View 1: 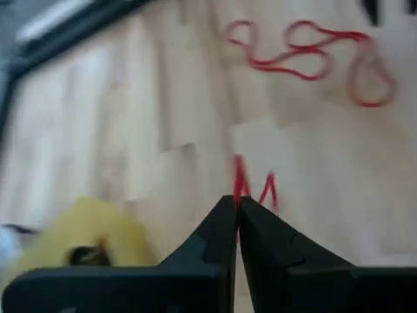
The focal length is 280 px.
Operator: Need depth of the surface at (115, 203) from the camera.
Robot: 31.4 cm
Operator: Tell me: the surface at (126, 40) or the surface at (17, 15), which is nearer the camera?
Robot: The surface at (126, 40)
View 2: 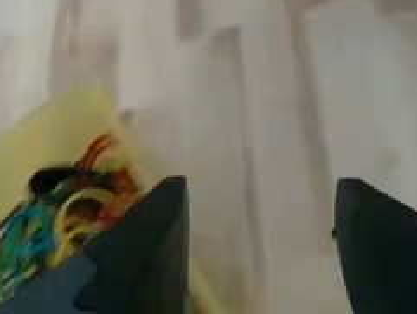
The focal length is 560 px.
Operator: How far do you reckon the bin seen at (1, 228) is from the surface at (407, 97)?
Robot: 24.6 cm
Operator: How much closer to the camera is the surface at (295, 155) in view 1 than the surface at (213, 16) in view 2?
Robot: 13.3 cm
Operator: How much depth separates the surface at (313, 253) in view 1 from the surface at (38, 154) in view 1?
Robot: 35.7 cm
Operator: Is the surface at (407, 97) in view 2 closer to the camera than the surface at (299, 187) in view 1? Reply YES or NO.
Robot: NO
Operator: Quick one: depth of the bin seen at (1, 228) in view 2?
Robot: 33.5 cm
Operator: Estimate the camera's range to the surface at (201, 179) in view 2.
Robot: 33.7 cm
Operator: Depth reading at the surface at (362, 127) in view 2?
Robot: 31.3 cm
